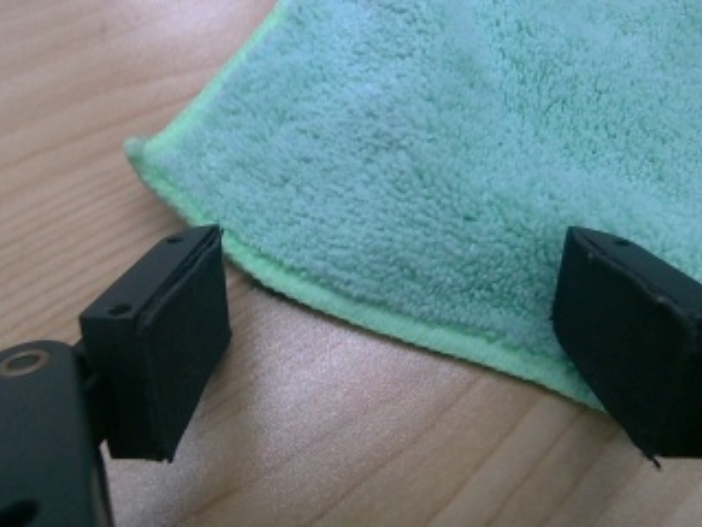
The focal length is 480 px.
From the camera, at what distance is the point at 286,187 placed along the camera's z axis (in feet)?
0.341

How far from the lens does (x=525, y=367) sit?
94 millimetres

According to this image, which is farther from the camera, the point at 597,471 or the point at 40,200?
the point at 40,200

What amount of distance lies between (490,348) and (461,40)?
3.23 inches

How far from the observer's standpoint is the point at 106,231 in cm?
11.5

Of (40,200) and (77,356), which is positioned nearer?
(77,356)

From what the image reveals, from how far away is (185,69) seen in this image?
13.8cm

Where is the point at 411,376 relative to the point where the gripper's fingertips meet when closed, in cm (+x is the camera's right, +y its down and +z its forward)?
(0.0, 1.7, -1.3)

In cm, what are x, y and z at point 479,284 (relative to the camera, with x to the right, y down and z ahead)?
(2.6, 0.4, 9.6)

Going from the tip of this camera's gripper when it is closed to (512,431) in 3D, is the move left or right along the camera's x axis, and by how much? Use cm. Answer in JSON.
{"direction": "right", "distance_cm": 2.0}

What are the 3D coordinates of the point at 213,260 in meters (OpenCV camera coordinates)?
(-0.025, -0.001, 0.086)

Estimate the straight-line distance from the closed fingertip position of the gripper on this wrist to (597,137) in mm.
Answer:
60

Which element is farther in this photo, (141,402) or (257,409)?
(257,409)

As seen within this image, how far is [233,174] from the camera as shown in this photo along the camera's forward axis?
4.15 inches

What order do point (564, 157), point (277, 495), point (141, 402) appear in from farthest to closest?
point (564, 157)
point (277, 495)
point (141, 402)

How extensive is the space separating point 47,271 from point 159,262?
0.166ft

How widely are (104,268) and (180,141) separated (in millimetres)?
34

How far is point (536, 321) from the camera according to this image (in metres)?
0.094

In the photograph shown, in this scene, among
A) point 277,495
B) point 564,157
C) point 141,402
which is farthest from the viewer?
point 564,157

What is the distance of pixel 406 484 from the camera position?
91mm

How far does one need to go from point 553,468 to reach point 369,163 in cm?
7.3

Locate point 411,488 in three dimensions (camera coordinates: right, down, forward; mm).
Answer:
(12, 43, 90)

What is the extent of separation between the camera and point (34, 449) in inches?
2.01

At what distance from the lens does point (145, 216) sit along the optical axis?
11.1 cm

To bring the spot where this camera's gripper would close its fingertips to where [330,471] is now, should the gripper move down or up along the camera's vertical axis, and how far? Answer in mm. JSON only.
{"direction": "down", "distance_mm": 34}

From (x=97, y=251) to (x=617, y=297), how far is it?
0.110m

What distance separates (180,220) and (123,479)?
2.09 inches
